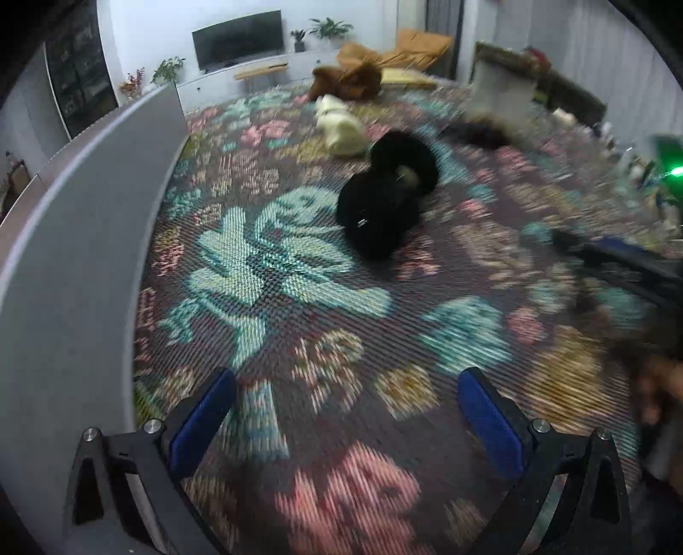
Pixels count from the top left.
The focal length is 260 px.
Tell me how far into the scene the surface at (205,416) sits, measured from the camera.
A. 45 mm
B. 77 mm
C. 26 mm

B.

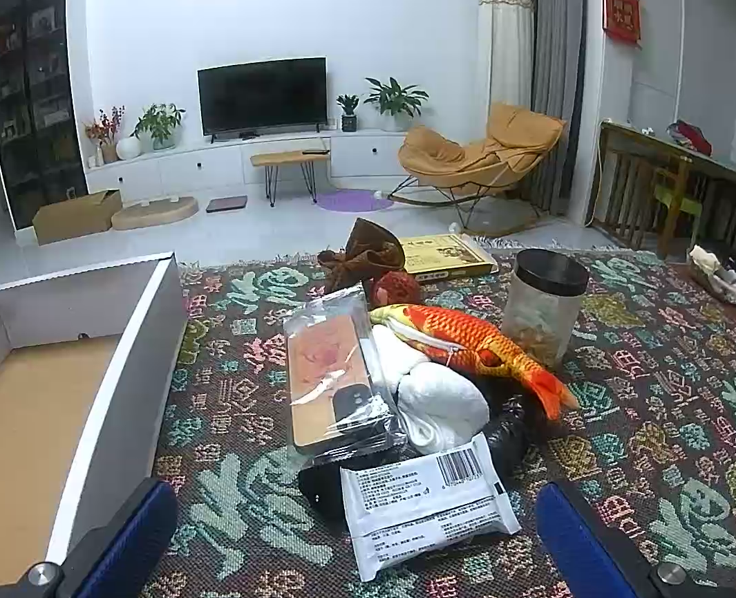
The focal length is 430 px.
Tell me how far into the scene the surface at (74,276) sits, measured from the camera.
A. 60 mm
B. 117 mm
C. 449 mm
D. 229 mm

C.

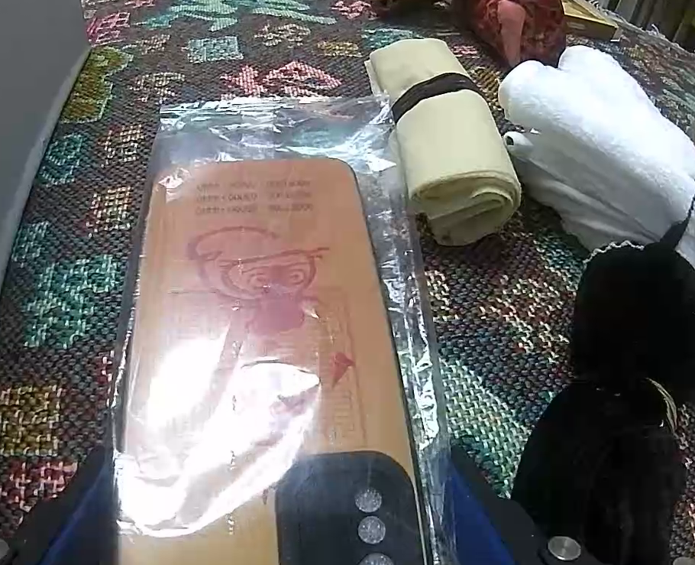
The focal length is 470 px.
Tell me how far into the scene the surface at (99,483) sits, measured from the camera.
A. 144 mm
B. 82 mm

B.

